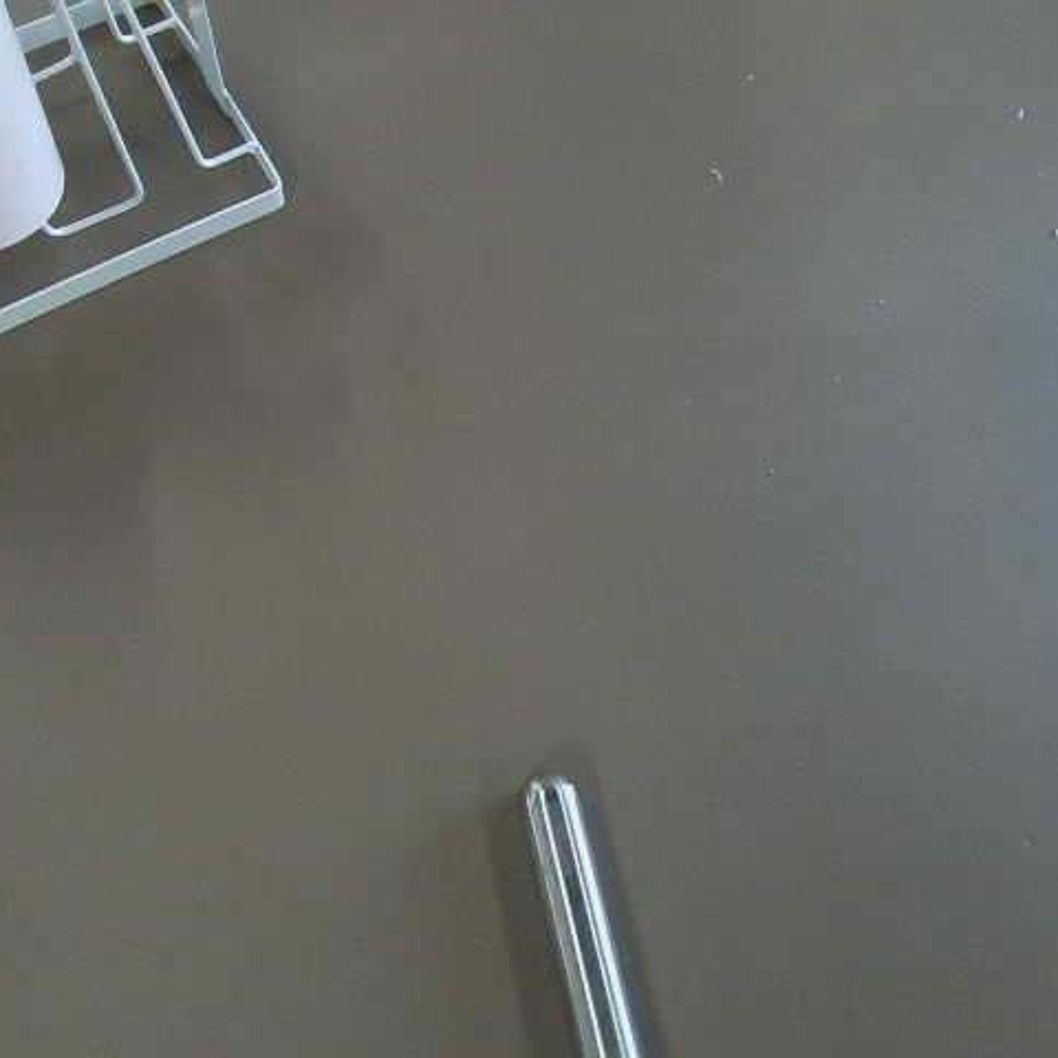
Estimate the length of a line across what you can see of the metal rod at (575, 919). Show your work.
Physical size ≈ 2.2 cm
Edges: (549, 926), (606, 912)
Size in the image = √((606 − 549)² + (926 − 912)²) = 59 px
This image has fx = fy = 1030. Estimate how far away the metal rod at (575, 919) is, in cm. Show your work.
Distance = focal length × physical size / size in the image = 1030 × 2.2 / 59 = 38.4 cm
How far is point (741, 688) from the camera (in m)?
0.43
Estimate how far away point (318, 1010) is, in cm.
37.8
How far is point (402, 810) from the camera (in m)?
0.40
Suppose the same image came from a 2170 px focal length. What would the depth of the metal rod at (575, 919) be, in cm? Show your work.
Distance = focal length × physical size / size in the image = 2170 × 2.2 / 59 = 80.9 cm
